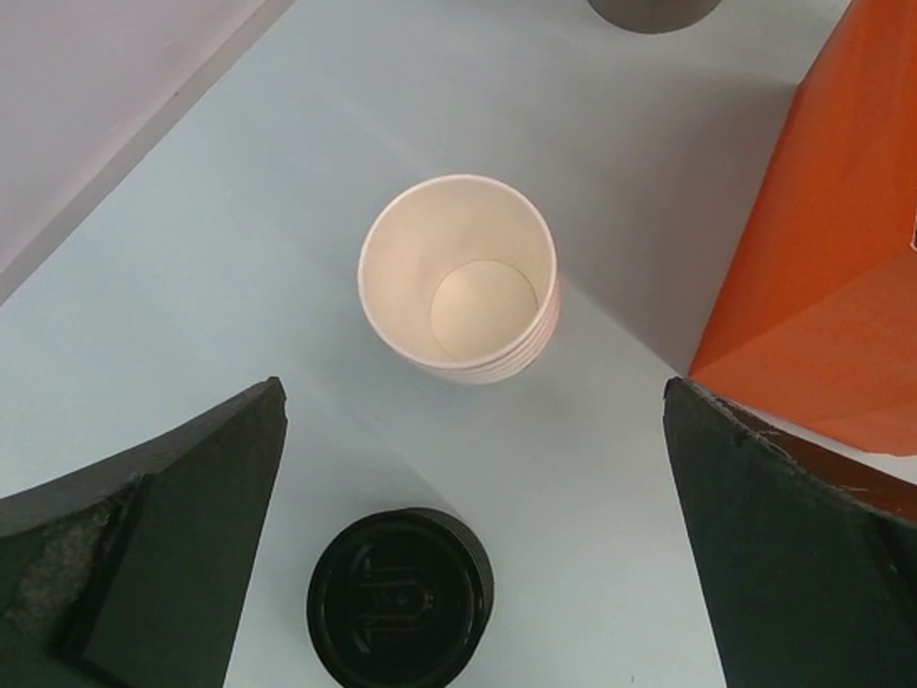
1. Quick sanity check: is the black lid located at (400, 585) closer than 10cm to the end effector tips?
No
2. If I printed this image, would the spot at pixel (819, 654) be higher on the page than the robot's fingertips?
No
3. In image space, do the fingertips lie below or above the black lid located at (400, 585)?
Above
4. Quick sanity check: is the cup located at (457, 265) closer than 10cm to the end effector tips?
No
